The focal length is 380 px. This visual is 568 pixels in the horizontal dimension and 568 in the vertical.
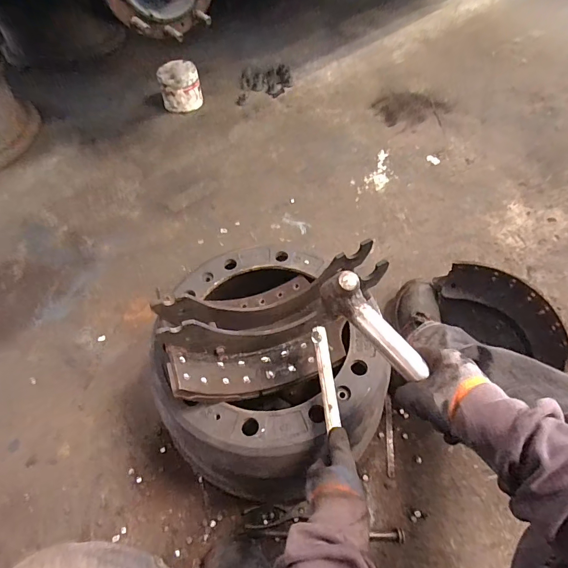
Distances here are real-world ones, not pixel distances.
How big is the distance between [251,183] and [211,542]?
1.015 m

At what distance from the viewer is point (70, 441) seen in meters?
0.814

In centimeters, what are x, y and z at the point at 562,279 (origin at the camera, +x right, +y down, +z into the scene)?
(75.2, -1.1, 103.4)

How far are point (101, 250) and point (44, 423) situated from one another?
49.4 centimetres

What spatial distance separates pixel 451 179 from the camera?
128.7cm

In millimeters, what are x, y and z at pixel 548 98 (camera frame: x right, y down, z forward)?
(1088, -763, 1574)

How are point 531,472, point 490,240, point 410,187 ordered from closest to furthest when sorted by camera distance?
point 531,472 < point 490,240 < point 410,187

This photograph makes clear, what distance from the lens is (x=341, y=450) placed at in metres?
0.479

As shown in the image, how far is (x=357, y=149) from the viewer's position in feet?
4.615

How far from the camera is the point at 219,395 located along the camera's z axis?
1.897ft

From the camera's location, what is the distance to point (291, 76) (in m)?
1.734

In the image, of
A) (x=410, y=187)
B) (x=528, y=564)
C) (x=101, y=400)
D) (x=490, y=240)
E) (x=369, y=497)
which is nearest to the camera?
(x=528, y=564)

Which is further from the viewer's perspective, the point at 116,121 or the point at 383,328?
the point at 116,121

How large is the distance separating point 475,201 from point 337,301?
95.9cm

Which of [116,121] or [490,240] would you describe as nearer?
[490,240]

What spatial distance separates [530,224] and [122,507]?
4.259 feet

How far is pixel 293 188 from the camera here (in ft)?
4.197

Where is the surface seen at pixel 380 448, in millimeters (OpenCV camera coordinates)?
(198, 337, 785)

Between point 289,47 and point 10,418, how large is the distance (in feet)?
6.815

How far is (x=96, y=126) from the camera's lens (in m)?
1.553

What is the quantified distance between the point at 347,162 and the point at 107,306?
91.3 centimetres

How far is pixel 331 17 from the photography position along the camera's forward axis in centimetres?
206.5
